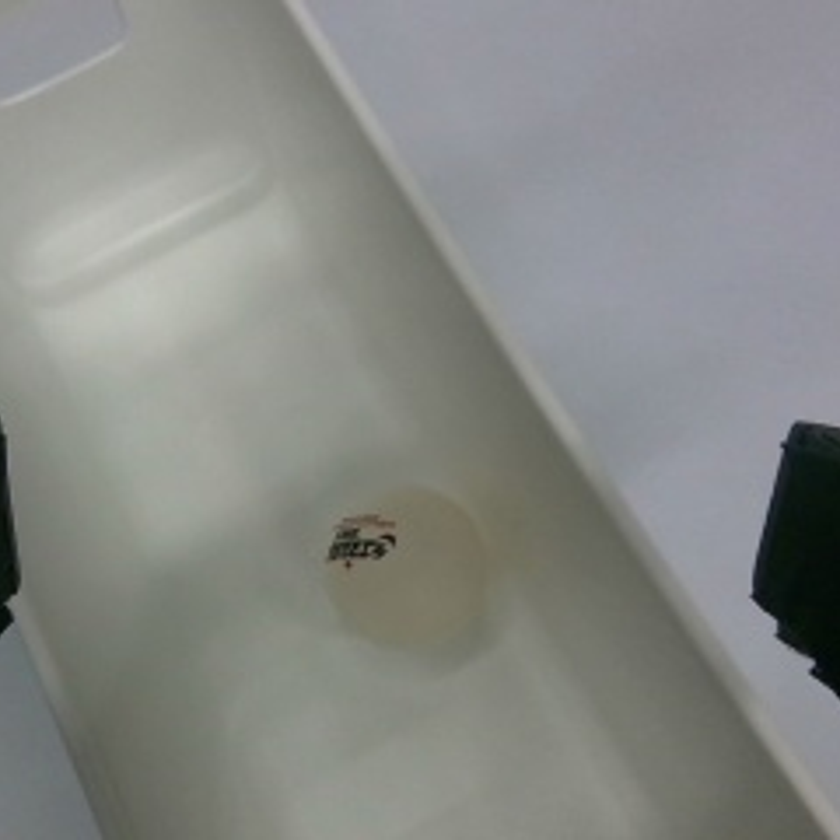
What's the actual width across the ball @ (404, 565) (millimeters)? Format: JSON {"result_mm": 43}
